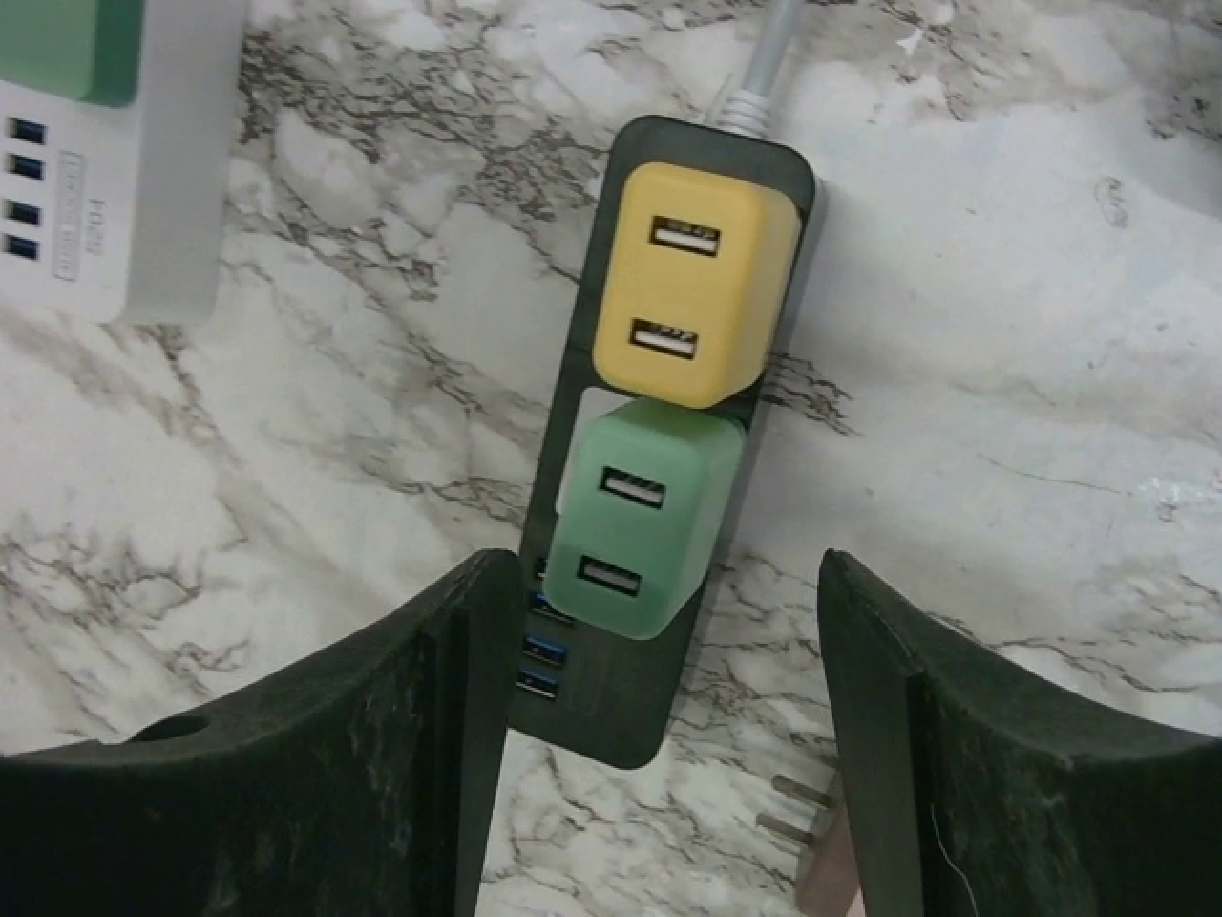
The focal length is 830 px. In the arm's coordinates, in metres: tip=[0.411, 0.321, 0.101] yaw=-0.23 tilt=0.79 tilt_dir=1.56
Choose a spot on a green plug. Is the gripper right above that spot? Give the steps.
Green plug: pixel (659, 449)
Spot straight below the gripper: (674, 561)
Error right in the picture ≈ -0.002 m
Error up in the picture ≈ 0.021 m
Picture right, in the arm's axes = (cos(yaw), sin(yaw)) = (cos(-0.23), sin(-0.23)) = (0.974, -0.228)
Picture up, in the arm's axes = (-sin(yaw), cos(yaw)) = (0.228, 0.974)
Move = error right · picture right + error up · picture up = -0.002 · (0.974, -0.228) + 0.021 · (0.228, 0.974) = (0.003, 0.021) m
New position = tip + move = (0.411, 0.321) + (0.003, 0.021) = (0.414, 0.342) m
Distance to move = √(0.003² + 0.021²) = 0.021 m
Lined up (within 0.02 m)? 0.021 ≥ 0.02, so no
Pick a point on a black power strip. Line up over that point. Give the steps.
Black power strip: pixel (592, 705)
Spot straight below the gripper: (674, 561)
Error right in the picture ≈ -0.034 m
Error up in the picture ≈ -0.050 m
Picture right, in the arm's axes = (cos(yaw), sin(yaw)) = (cos(-0.23), sin(-0.23)) = (0.974, -0.228)
Picture up, in the arm's axes = (-sin(yaw), cos(yaw)) = (0.228, 0.974)
Move = error right · picture right + error up · picture up = -0.034 · (0.974, -0.228) + (-0.050) · (0.228, 0.974) = (-0.045, -0.041) m
New position = tip + move = (0.411, 0.321) + (-0.045, -0.041) = (0.366, 0.280) m
Distance to move = √((-0.045)² + (-0.041)²) = 0.061 m
Lined up already (within 0.02 m)? 0.061 ≥ 0.02, so no
